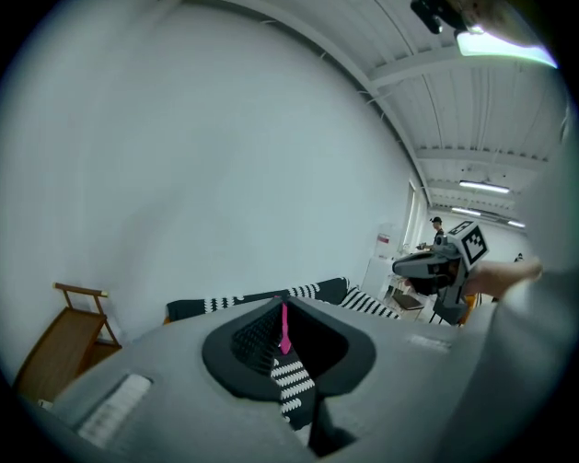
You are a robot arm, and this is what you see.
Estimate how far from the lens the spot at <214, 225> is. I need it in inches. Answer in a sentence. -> Measured from the camera, the spot at <214, 225> is 25.8 in away.
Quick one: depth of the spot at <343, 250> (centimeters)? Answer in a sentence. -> From where the picture was taken, the spot at <343, 250> is about 131.6 cm away.
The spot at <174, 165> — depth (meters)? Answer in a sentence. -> The spot at <174, 165> has a depth from the camera of 0.491 m.
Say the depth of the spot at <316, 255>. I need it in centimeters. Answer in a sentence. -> The spot at <316, 255> sits 110.2 cm from the camera.
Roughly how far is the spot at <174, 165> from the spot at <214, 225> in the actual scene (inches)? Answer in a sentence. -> The spot at <214, 225> lies at a distance from the spot at <174, 165> of about 13.9 in.
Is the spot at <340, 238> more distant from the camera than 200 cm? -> No
